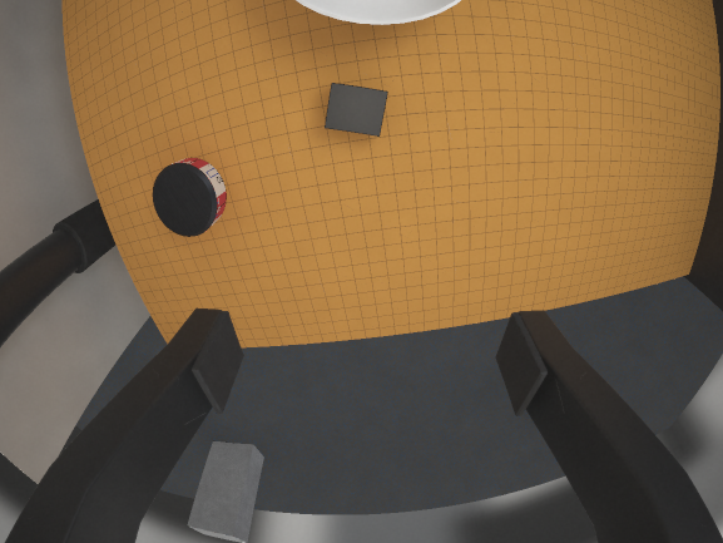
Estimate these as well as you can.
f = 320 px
From where this photo was taken, how far away is pixel (391, 369)? Measure in meters. Reply in plain English.

From the lens, pixel (391, 369) is about 1.78 m away.

What is the true 3D distance from pixel (310, 363) to the block at pixel (356, 109)? Measure in meters. Reply in plain English.

A straight line from pixel (310, 363) to the block at pixel (356, 109) would be 1.67 m long.

Depth to the block at pixel (356, 109), please. Measure in meters. Reply in plain English.

In this image, the depth of the block at pixel (356, 109) is roughly 0.26 m.

Can you tell how far pixel (399, 457) is from the camera? Measure in meters. Reply in plain English.

Along the camera's viewing axis, pixel (399, 457) is 2.39 m out.

How far away from the viewer does pixel (218, 504) sit? Measure in meters. Reply in plain English.

Pixel (218, 504) is at a depth of 1.82 m.

the can at pixel (189, 196) further than 0.7 m from cam

No

the depth at pixel (665, 251)? Measure in meters. Reply in plain English.

The depth of pixel (665, 251) is 0.35 m.

Report the depth value at pixel (310, 363). Measure in meters. Reply in plain English.

In camera coordinates, pixel (310, 363) has a depth of 1.76 m.

